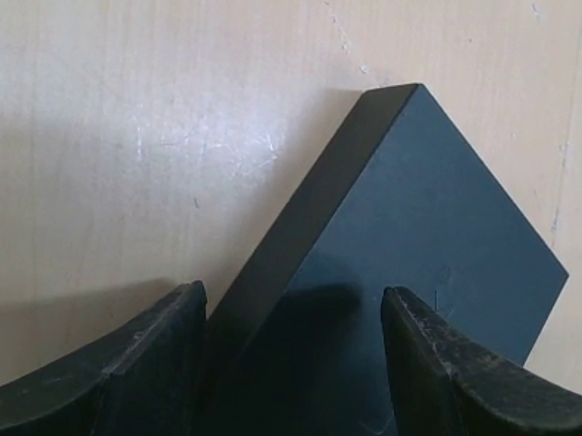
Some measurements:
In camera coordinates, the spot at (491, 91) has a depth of 20.8 cm.
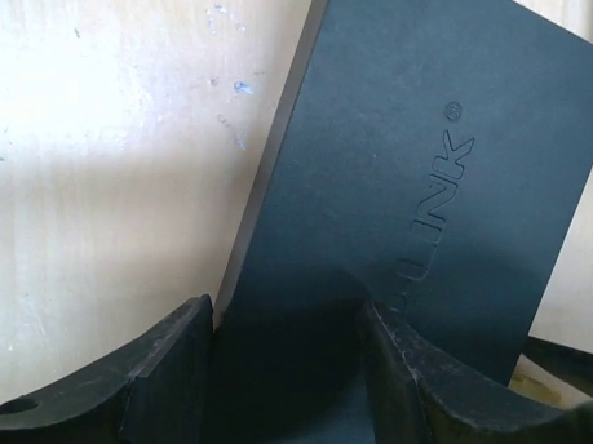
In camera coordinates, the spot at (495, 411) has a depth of 6.7 cm.
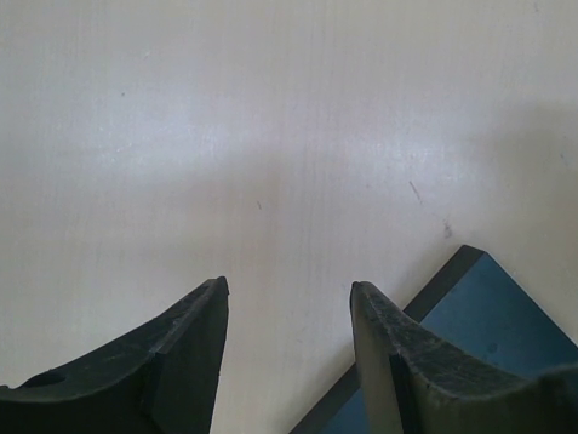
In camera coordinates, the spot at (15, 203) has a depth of 24.9 cm.
